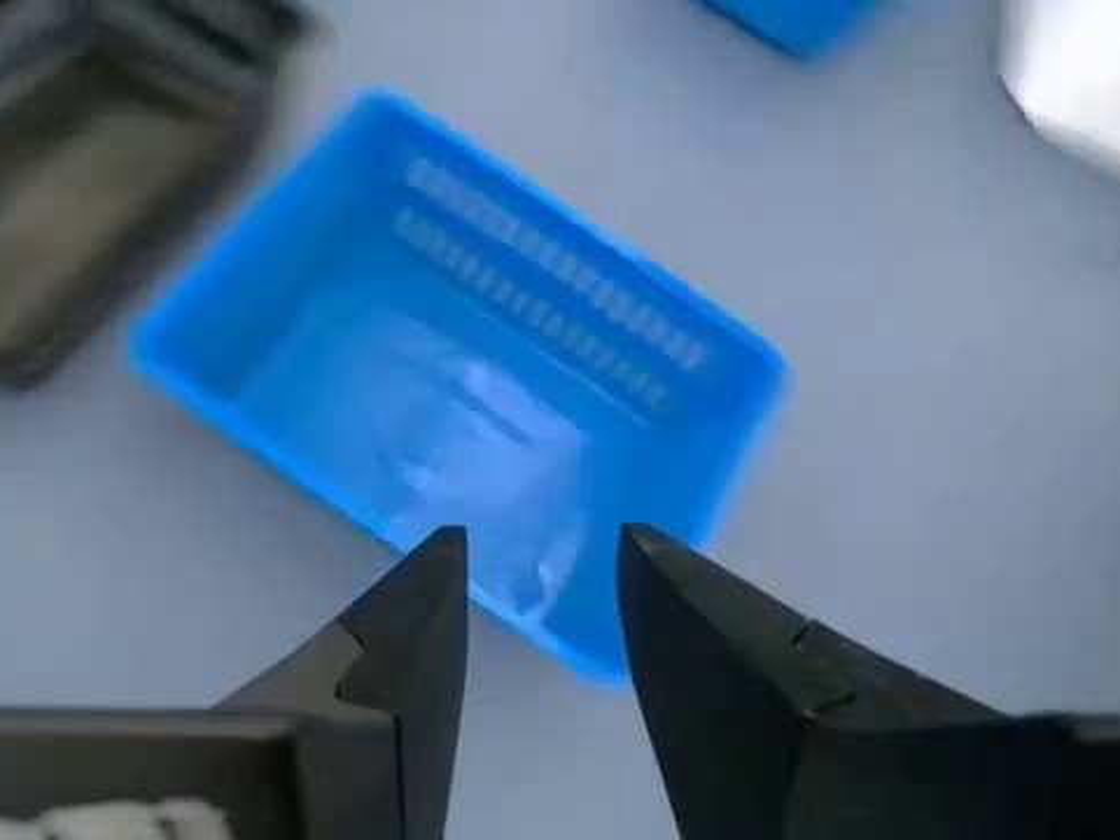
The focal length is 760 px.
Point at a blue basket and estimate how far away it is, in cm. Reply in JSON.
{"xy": [477, 374], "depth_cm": 26.8}
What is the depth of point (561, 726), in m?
0.236
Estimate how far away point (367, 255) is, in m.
0.275
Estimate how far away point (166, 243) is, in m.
0.263
